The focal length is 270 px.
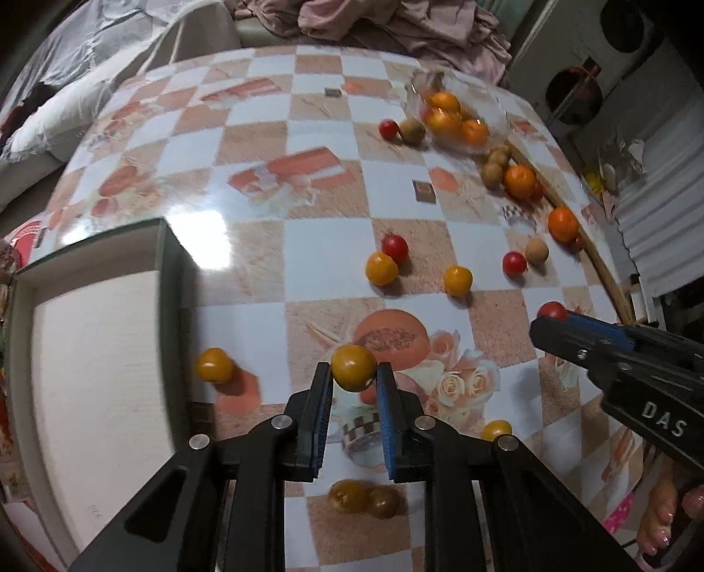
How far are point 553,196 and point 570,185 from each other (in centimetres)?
10.7

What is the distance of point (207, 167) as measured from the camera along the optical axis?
0.193 meters

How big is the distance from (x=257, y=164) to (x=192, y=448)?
0.710 ft

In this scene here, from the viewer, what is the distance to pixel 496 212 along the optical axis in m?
0.233

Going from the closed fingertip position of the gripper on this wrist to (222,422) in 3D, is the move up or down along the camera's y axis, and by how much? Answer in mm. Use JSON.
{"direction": "down", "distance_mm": 40}

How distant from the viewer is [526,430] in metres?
0.171

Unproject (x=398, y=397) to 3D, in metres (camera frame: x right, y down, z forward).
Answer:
(0.016, 0.035, 0.093)

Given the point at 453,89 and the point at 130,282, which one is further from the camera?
the point at 453,89

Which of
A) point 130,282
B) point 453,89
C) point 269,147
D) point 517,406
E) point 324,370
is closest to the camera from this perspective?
point 324,370

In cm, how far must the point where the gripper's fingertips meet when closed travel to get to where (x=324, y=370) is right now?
2.2

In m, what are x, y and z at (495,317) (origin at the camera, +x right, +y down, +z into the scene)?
(0.112, 0.013, 0.196)

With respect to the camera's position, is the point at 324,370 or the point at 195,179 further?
the point at 195,179

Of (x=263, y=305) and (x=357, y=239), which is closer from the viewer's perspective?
(x=263, y=305)

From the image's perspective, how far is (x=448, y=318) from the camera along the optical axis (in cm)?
18.8

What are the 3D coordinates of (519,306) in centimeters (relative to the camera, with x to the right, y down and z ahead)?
(14.2, 0.5, 20.4)

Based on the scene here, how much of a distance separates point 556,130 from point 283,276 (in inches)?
80.37

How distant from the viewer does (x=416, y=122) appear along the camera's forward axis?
221 mm

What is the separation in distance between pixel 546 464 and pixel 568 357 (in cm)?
14.7

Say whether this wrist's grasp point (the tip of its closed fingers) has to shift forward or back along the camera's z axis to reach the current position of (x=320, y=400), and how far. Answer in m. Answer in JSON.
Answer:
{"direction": "back", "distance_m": 0.038}

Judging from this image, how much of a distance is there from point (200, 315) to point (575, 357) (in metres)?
0.219

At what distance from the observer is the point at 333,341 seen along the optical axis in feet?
0.556

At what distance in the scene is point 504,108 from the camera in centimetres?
32.5

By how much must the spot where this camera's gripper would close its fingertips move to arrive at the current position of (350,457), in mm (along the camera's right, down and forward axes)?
(-2, 63, 18)

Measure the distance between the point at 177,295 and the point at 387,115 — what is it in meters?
0.276

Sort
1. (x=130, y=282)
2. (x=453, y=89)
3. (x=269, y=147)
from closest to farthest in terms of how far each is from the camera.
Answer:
(x=130, y=282) → (x=269, y=147) → (x=453, y=89)

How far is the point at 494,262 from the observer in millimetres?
212

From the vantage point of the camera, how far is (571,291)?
225mm
